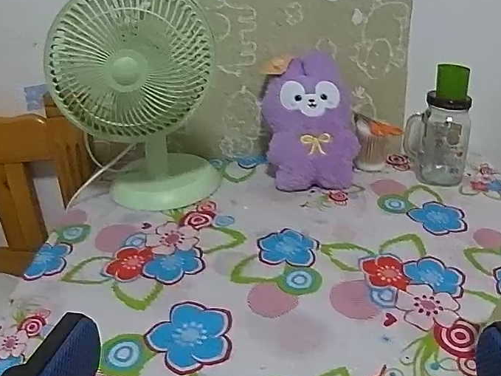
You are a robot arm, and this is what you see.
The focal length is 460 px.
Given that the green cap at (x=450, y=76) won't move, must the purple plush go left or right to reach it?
Right
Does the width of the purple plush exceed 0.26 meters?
No
